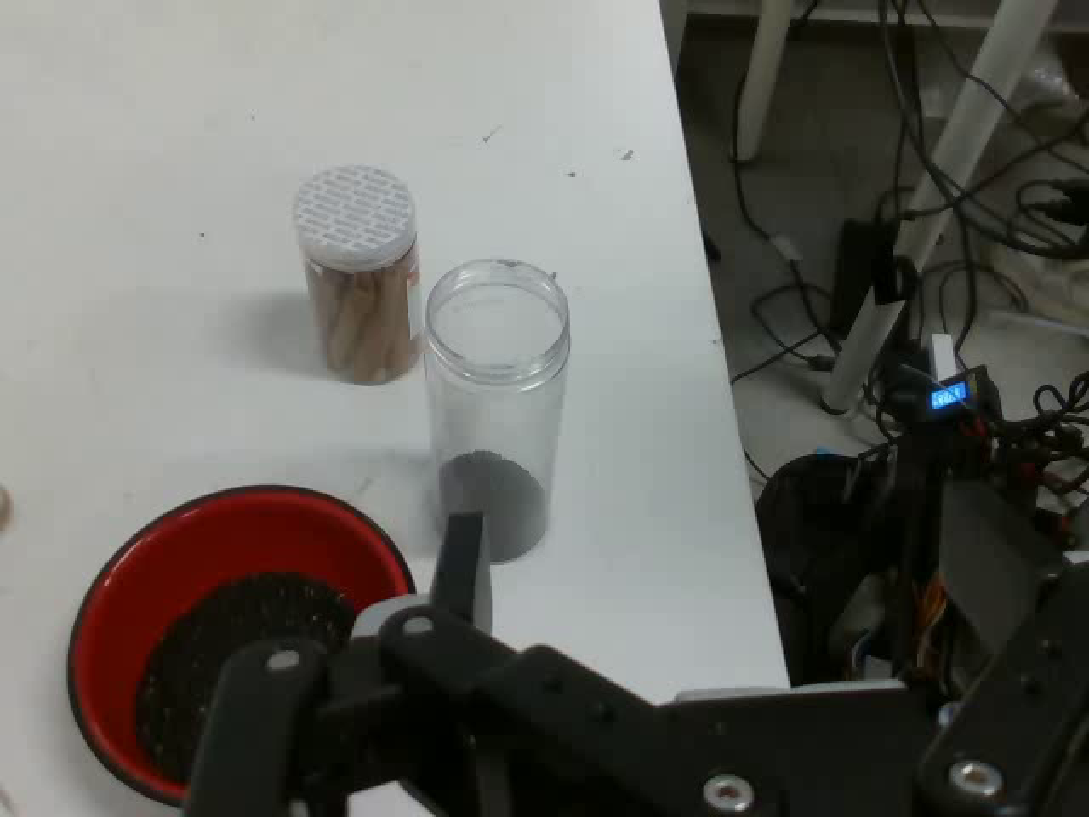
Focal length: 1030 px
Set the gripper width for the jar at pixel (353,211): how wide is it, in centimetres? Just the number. 6.0
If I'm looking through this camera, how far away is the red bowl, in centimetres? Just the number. 52.1
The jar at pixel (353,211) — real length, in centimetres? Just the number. 13.2
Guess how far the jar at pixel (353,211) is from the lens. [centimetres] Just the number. 54.3
